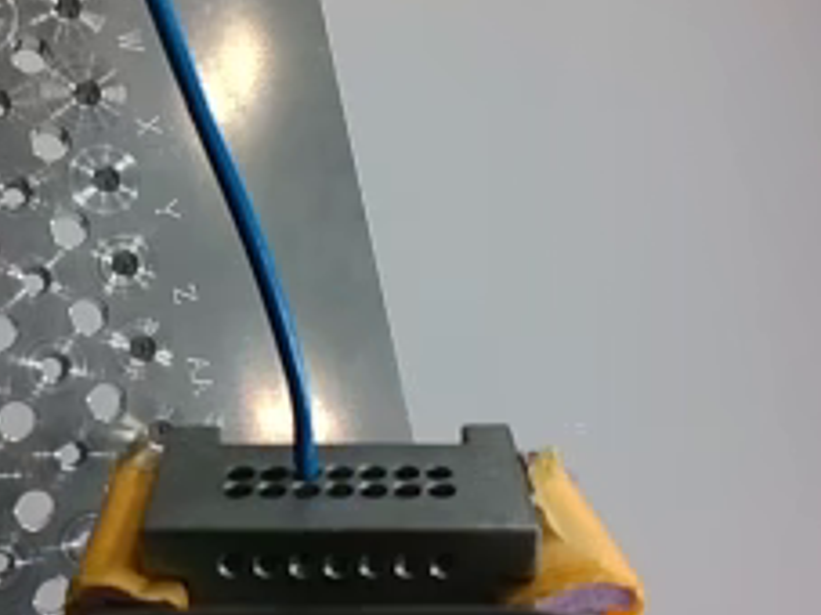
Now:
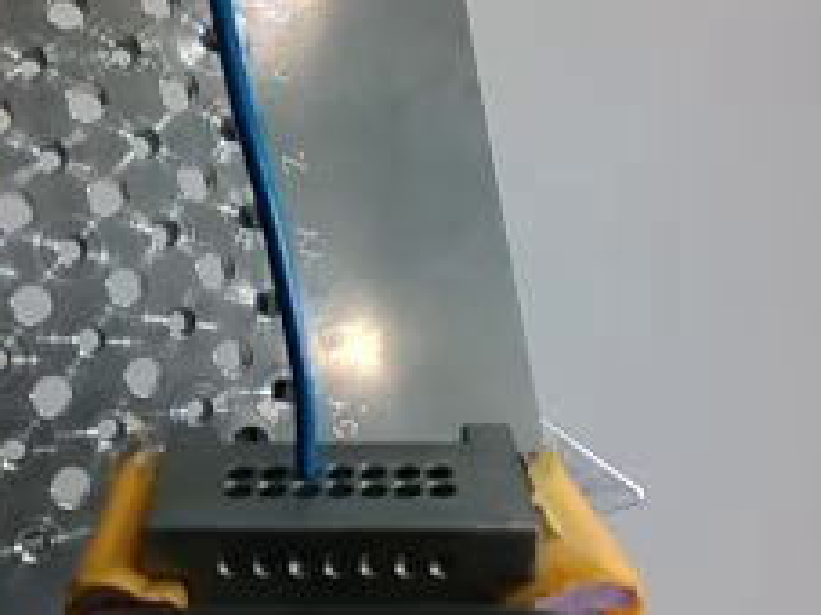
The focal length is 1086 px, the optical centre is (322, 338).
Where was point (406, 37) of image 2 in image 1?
[292, 172]
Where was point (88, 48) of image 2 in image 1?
out of view
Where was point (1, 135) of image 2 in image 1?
out of view
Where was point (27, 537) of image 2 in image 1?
out of view
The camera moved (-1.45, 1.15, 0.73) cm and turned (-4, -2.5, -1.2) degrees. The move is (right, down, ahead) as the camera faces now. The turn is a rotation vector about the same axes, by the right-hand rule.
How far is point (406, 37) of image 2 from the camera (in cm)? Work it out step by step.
Same point in image 1: (292, 172)
Lens distortion: small
Corrected for the turn = (292, 172) rotated by (4, 2.5, 1.2) degrees = (344, 93)
Disparity in x = 344 - 406 = -62 px
Pixels from centre = 344 - 322 = 22 px
Depth = (focal length * move right - pixels from centre * move ahead) / disparity = (1086 * (-1.45) - 22 * 0.73) / (-62) = (-1574.7 - 16.06) / (-62) = -1590.76 / (-62) = 25.7 cm
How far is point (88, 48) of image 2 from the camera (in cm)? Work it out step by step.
Same point in image 1: out of view, so can't triangulate
Depth by eye: about 23.4 cm
